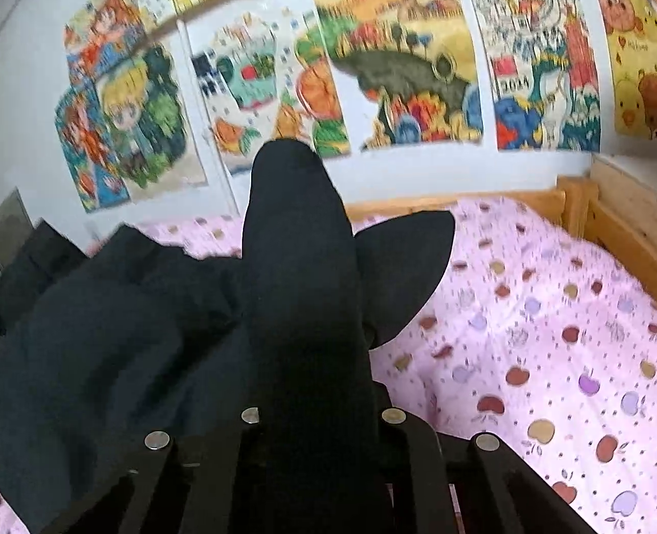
Measured from the camera, pixel 97,154 sits behind pixel 366,16 by 22.1 cm.
Seen from the camera, pixel 391,185 lies at a depth of 57.7 cm.
In this photo, of pixel 494,372 and pixel 334,98, the one closer to the camera is pixel 494,372.
Of pixel 569,244 and pixel 88,179, the more distant from the viewpoint is pixel 88,179.
The 3D distance between pixel 366,16 and pixel 334,98 comes to 17.1 cm.
